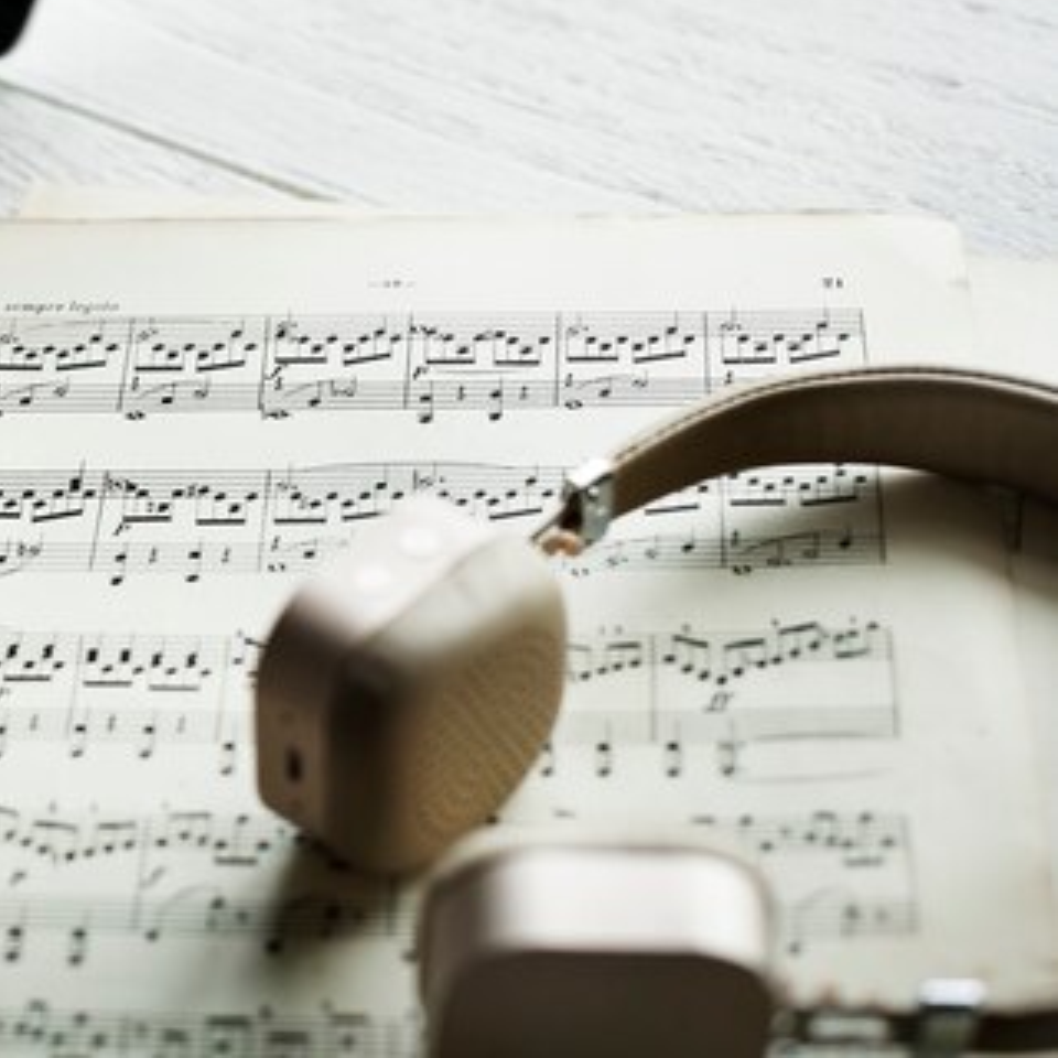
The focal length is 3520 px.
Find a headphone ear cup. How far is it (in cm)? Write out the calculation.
Location: (411, 686)
Edge pixels: (325, 844), (494, 530)
Span in the image = √((494 − 325)² + (844 − 530)²) = 357 px
Real span ≈ 5.9 cm
Distance from the camera = focal length × real span ÷ span in the image = 3520 × 5.9 ÷ 357 = 58.2 cm
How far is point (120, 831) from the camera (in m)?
0.625
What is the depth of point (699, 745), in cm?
62.4
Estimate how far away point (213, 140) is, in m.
0.759
